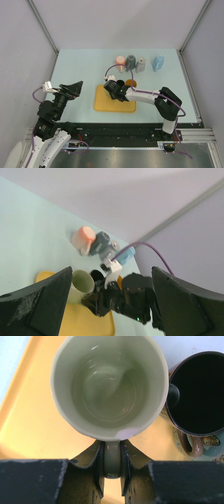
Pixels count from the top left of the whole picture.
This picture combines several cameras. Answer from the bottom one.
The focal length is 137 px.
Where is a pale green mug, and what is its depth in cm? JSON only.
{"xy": [108, 388], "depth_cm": 15.8}
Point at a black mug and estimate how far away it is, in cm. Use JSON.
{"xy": [196, 393], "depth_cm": 15.4}
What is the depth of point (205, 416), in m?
0.13
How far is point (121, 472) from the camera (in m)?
0.11
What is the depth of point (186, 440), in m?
0.14
